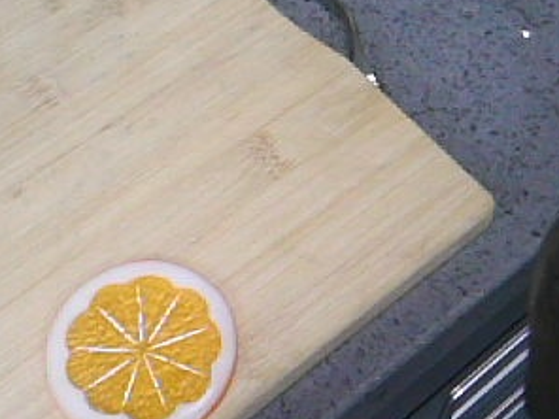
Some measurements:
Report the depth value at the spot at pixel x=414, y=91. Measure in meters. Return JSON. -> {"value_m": 0.348}
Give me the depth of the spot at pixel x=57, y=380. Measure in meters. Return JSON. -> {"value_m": 0.284}
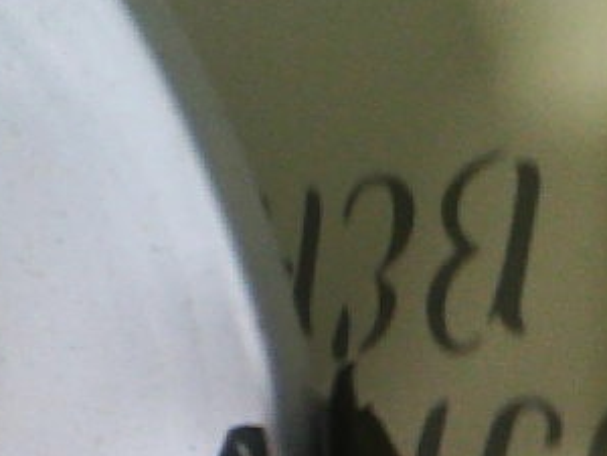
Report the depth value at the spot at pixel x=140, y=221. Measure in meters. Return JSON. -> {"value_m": 0.134}
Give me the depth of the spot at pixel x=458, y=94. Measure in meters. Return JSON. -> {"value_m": 0.158}
